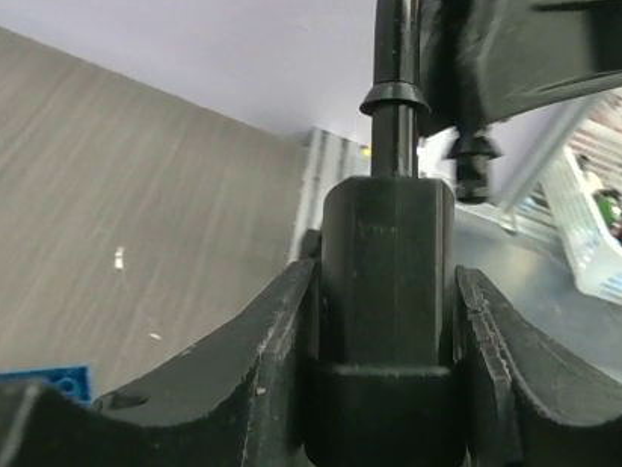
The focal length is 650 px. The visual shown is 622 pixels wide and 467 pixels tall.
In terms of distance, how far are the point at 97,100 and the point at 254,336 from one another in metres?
0.736

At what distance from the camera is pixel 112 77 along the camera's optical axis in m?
0.821

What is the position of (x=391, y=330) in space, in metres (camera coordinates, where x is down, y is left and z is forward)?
(0.016, -0.014, 0.110)

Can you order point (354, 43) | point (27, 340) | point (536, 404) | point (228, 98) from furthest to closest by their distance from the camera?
point (228, 98) > point (354, 43) > point (27, 340) > point (536, 404)

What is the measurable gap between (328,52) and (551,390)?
77.1cm

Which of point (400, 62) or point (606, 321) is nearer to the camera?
point (400, 62)

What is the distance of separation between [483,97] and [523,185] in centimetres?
80.0

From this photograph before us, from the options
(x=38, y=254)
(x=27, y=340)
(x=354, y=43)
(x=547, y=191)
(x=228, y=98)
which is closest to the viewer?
(x=27, y=340)

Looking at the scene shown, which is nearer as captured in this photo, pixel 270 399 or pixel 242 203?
pixel 270 399

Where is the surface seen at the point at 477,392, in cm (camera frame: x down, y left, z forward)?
(2.5, -2.7, 10.3)

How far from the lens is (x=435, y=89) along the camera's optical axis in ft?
0.485

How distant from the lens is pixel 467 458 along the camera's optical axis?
0.116 m

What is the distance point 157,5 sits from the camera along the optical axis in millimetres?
792

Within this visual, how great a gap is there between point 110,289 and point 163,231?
0.091 meters

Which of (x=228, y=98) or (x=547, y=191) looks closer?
(x=228, y=98)

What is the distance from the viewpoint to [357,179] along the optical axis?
4.73 inches

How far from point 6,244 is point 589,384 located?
1.958 ft

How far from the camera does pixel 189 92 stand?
863 millimetres

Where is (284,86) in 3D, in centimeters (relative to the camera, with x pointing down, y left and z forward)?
(-18.9, 3.2, 84.3)

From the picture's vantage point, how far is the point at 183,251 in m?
0.663

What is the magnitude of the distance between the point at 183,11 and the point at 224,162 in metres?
0.191

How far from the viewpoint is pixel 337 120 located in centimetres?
86.5

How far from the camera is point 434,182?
0.117 m
